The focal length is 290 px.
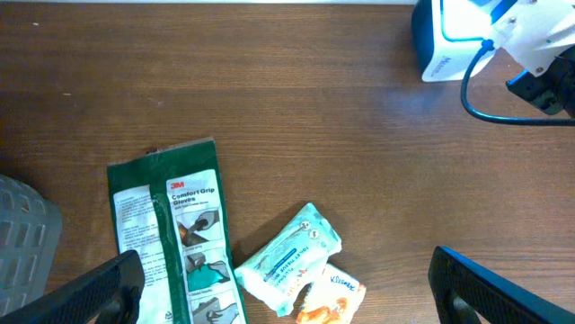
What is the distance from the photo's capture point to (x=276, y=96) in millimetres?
411

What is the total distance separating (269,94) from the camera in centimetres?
41.2

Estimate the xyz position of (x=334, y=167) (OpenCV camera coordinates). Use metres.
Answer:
(0.061, 0.007, 0.389)

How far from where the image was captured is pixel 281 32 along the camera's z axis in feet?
1.44

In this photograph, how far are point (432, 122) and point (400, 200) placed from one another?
12.6 cm

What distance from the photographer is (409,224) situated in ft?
1.24

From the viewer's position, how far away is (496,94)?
17.09 inches

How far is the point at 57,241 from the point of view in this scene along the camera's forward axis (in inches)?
13.44

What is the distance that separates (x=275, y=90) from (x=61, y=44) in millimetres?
313

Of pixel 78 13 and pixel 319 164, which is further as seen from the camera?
pixel 78 13

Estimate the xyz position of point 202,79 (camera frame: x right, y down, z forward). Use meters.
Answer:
(-0.122, -0.117, 0.411)

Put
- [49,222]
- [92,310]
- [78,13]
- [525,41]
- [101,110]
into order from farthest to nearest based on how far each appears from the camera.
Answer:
[78,13], [101,110], [49,222], [525,41], [92,310]

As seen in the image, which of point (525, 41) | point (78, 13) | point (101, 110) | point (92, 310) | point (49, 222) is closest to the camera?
point (92, 310)

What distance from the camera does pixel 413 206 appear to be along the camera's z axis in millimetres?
383

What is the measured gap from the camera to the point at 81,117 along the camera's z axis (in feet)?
1.26

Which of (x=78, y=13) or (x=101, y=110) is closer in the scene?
(x=101, y=110)

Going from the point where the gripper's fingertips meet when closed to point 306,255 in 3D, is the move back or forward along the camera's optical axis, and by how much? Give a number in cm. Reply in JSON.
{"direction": "forward", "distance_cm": 22.9}

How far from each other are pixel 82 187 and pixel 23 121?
0.12 metres

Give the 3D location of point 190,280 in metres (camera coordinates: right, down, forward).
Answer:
(-0.109, 0.130, 0.321)

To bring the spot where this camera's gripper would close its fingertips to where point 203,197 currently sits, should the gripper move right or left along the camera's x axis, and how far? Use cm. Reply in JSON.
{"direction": "left", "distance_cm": 10.1}

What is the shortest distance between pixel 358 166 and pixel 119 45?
38.0 centimetres

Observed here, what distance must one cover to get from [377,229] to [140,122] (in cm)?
34.2

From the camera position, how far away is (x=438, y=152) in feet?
1.33

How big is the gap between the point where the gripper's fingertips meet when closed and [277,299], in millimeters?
249

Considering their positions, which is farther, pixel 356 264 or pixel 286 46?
pixel 286 46

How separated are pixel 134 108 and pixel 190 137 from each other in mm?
89

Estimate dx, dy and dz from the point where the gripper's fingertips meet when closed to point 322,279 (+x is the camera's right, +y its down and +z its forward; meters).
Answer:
(0.039, 0.099, 0.236)
